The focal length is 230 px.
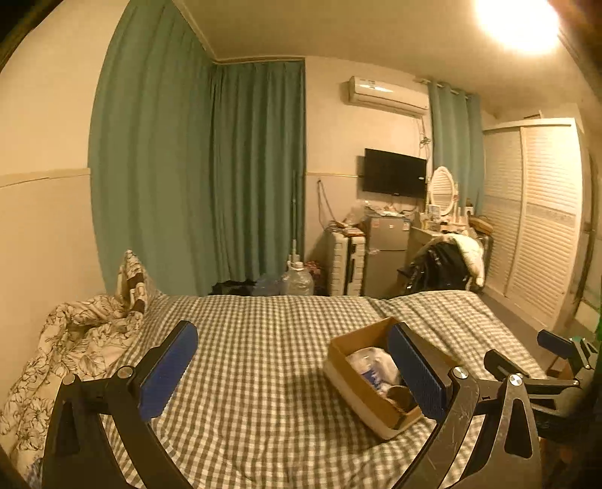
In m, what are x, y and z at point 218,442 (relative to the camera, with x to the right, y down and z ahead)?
(-0.132, 0.330, 0.299)

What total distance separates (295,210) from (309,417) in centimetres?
205.2

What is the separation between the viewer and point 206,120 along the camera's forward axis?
1820 millimetres

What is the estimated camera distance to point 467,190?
2.059 metres

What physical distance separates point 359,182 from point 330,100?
0.895 m

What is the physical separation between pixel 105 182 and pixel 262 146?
5.448 feet

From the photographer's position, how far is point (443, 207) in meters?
2.097

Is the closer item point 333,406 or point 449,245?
point 333,406

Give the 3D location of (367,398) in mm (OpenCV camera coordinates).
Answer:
(124, 230, 315)

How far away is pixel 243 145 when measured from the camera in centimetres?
205.7

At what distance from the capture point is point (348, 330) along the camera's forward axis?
59.5 cm

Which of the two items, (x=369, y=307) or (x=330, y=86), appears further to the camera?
(x=330, y=86)

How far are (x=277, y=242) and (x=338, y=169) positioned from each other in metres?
0.948

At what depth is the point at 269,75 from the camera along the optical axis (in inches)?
71.99

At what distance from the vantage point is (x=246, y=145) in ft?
6.761

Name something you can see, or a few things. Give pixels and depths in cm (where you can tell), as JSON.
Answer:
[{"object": "crumpled floral-patterned quilt", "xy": [67, 350]}, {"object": "grey-and-white checked bed cover", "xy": [263, 357], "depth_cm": 50.8}]

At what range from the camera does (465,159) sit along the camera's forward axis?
1.946 meters
